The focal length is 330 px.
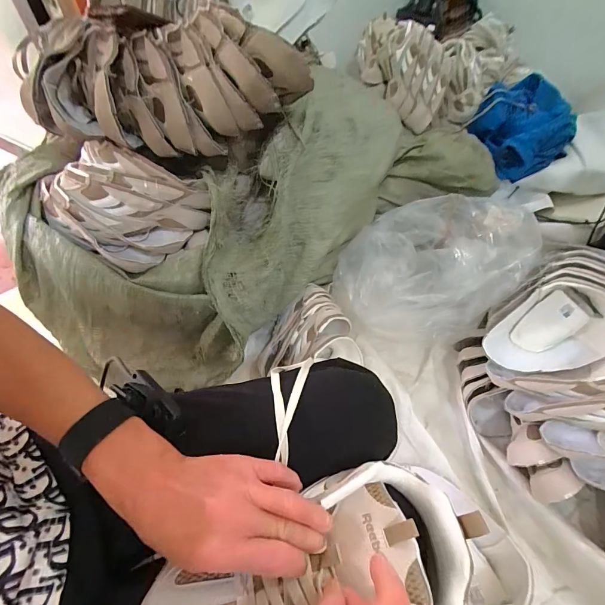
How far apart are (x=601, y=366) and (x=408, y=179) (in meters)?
0.642

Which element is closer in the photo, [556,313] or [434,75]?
[556,313]

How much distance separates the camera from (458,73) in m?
1.041

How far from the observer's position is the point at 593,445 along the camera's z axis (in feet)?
1.763

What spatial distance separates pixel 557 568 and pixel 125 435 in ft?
2.277

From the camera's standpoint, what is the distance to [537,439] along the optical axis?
21.99 inches

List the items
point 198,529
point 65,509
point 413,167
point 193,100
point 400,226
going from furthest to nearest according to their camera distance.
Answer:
point 413,167
point 400,226
point 193,100
point 65,509
point 198,529

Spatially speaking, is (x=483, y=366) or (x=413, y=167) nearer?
(x=483, y=366)

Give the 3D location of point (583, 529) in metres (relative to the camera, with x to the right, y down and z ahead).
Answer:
(0.460, 0.373, 0.548)

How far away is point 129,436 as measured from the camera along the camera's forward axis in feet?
0.799

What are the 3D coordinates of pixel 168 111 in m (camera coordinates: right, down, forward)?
(-0.192, -0.274, 0.479)

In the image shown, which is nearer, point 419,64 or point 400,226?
point 400,226

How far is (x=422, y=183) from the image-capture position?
959mm

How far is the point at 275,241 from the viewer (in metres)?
0.584

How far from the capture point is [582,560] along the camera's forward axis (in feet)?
1.639

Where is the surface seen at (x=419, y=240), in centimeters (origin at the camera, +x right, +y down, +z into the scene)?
(30.1, -16.0, 85.7)

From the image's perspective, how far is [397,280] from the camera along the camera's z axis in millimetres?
727

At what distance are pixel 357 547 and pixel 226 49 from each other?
0.553m

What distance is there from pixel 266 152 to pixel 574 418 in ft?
2.118

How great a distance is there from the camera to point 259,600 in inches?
8.94

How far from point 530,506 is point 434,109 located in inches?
42.55

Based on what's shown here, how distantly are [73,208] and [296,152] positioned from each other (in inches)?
14.58

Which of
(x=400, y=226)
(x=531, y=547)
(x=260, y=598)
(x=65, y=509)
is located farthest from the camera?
(x=400, y=226)
